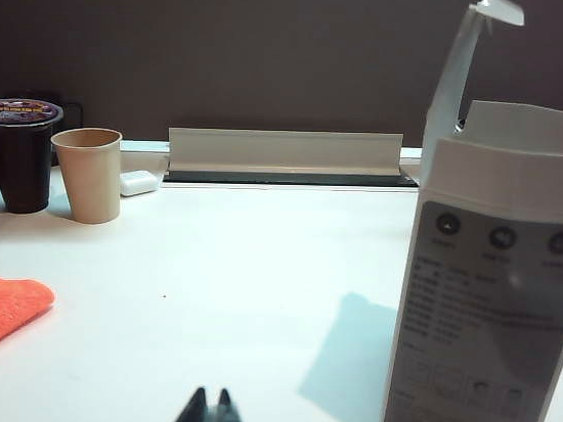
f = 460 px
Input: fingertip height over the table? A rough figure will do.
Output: 17 centimetres
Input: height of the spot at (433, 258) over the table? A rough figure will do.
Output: 13 centimetres
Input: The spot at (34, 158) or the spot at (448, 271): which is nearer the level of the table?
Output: the spot at (34, 158)
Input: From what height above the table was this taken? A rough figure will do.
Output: 24 centimetres
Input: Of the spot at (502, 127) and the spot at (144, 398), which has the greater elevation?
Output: the spot at (502, 127)
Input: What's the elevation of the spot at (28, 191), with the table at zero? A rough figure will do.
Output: 3 centimetres
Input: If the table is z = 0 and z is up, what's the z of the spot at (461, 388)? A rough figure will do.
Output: 6 centimetres
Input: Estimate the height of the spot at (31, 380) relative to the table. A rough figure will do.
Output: 0 centimetres
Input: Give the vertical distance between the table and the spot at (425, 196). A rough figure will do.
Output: 16 centimetres
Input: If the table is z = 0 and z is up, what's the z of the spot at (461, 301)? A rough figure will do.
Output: 11 centimetres
